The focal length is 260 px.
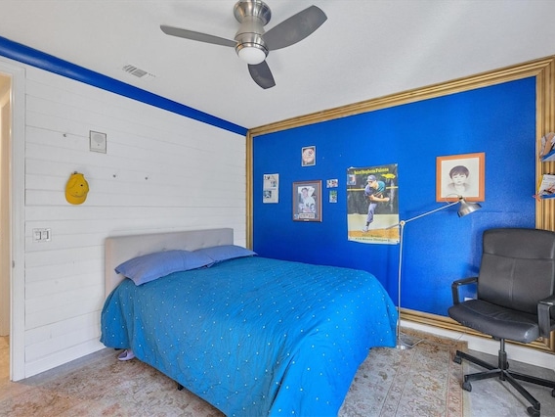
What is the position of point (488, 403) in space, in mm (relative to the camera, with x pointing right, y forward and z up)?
(1450, 1760, -1340)

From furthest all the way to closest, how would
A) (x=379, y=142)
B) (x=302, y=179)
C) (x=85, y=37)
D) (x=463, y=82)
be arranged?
1. (x=302, y=179)
2. (x=379, y=142)
3. (x=463, y=82)
4. (x=85, y=37)

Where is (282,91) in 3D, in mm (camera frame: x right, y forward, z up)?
(67, 2927, 1301)

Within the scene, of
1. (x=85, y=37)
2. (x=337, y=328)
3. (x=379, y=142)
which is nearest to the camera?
(x=337, y=328)

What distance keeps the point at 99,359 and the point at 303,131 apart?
3409 mm

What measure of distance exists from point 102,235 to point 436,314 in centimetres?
349

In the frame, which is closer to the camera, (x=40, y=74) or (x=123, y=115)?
(x=40, y=74)

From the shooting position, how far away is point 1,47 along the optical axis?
6.93 feet

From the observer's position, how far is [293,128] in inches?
150

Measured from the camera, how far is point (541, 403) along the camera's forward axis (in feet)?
5.75

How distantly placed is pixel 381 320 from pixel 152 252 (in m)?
2.36

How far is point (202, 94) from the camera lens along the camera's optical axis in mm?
3045

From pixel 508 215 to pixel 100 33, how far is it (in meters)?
3.76

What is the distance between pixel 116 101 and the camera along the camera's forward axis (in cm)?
277

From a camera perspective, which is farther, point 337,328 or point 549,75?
point 549,75

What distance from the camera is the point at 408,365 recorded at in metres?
2.23

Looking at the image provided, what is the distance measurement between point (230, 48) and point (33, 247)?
7.55 ft

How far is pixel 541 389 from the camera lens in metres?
1.89

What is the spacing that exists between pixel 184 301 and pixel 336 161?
2.43 meters

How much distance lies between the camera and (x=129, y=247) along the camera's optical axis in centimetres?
268

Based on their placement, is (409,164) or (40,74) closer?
(40,74)

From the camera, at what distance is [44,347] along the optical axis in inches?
90.0

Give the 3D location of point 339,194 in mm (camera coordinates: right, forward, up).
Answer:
(815, 3394, 184)
